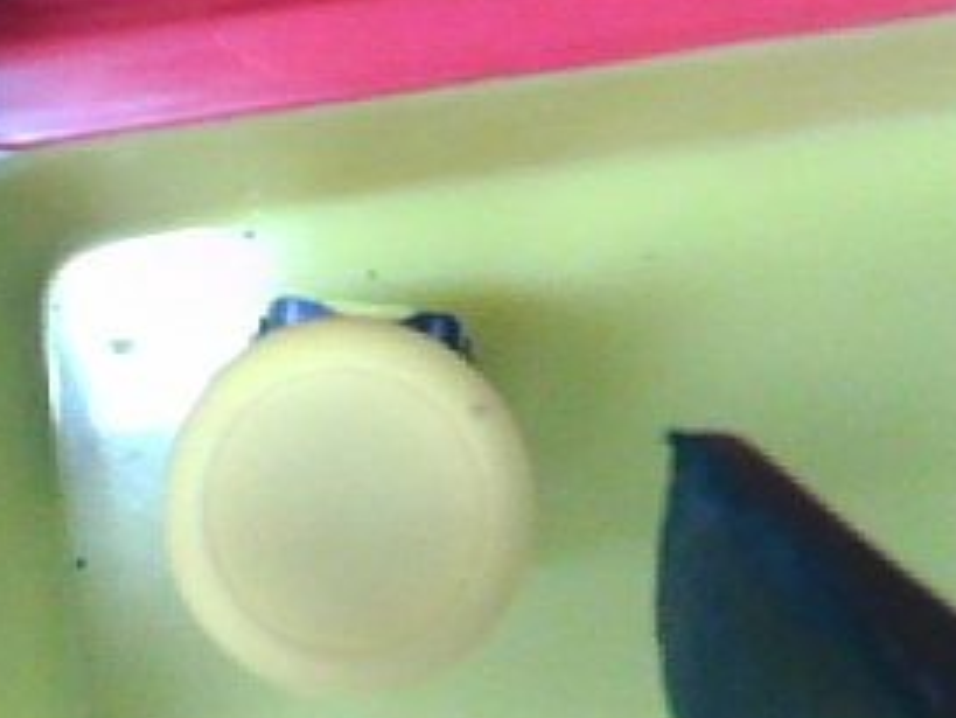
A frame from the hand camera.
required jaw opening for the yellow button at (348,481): 3.8 cm.
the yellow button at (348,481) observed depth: 17.9 cm.
